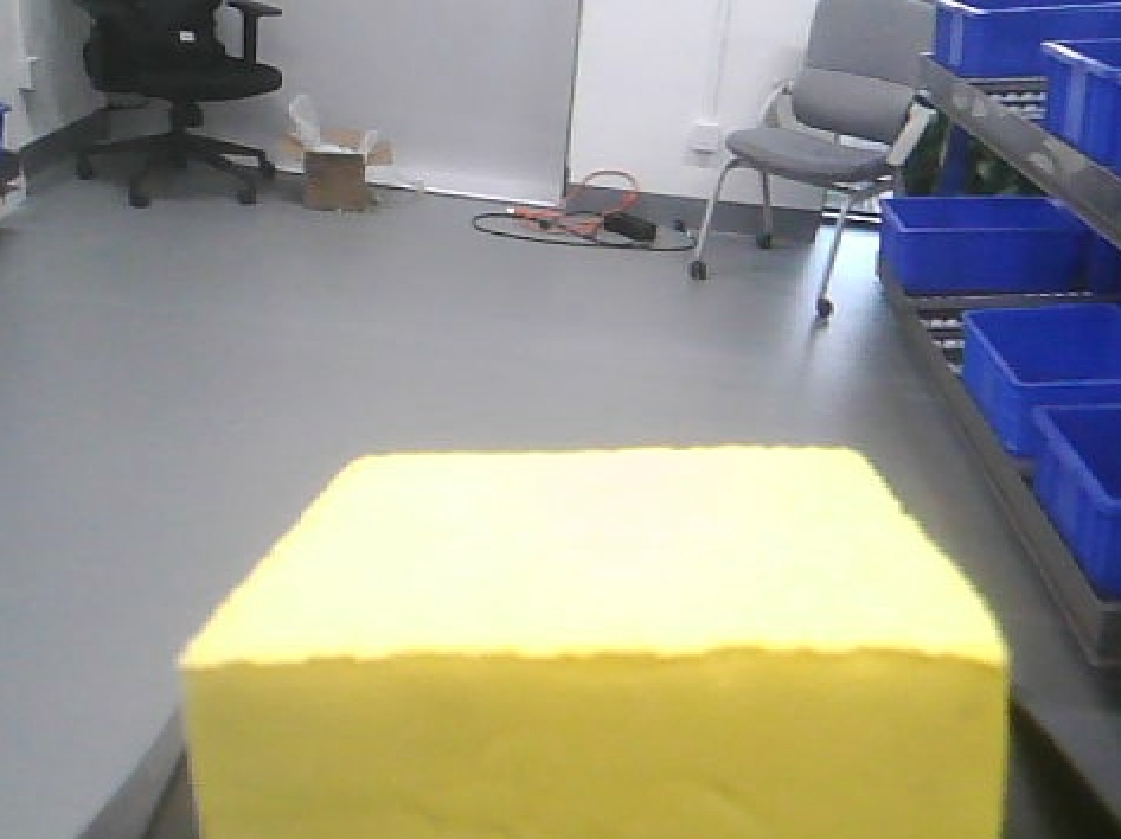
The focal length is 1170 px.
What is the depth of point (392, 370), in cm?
273.6
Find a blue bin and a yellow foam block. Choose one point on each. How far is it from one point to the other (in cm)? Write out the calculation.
Blue bin: at (1070, 351), depth: about 221.0 cm
Yellow foam block: at (596, 754), depth: about 7.3 cm
Difference in the image plane: about 90.1 cm
Depth difference = 221.0 - 7.3 = 213.7 cm
Distance = sqrt(difference in the image plane^2 + depth difference^2) = sqrt(90.1^2 + 213.7^2) = 231.9 cm
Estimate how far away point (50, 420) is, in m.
2.344
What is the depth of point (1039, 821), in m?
0.092
